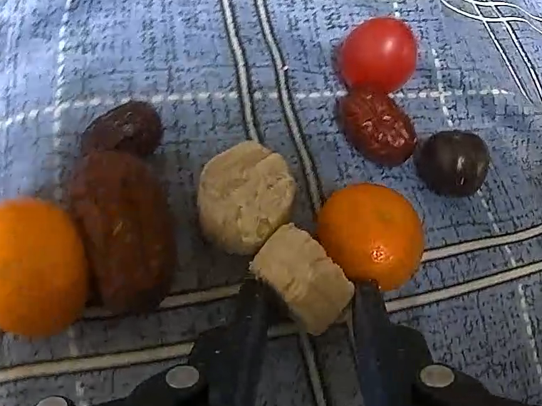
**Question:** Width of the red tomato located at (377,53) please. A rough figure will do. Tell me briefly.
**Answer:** Approximately 0.03 m.

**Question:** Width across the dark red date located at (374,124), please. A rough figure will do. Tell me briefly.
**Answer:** Around 0.02 m across.

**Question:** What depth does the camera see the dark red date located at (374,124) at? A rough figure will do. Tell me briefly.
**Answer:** Depth: 0.15 m.

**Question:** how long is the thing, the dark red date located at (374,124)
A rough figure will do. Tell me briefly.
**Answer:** close to 0.03 m

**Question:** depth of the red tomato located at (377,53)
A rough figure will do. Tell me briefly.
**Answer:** Roughly 0.16 m from the viewpoint.

